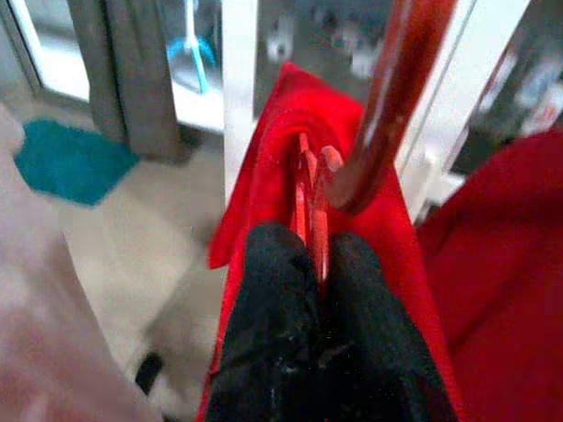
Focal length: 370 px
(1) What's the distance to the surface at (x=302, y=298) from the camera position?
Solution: Approximately 64 mm
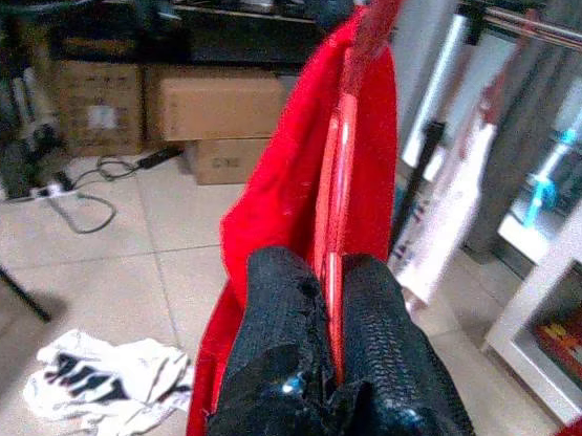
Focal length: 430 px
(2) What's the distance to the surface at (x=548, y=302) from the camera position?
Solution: Approximately 1017 mm
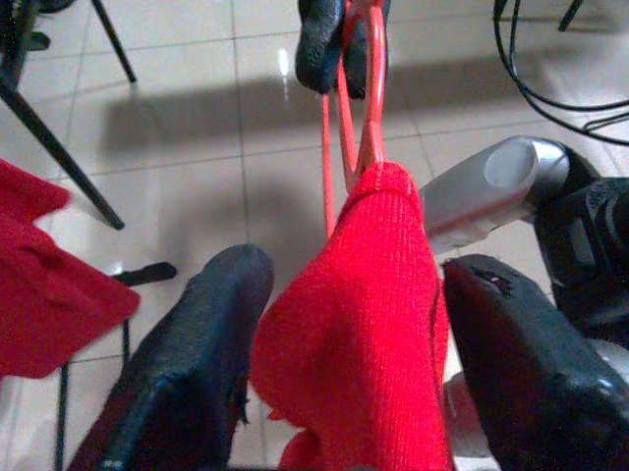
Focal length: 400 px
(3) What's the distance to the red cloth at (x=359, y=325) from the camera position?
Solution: Approximately 78 mm
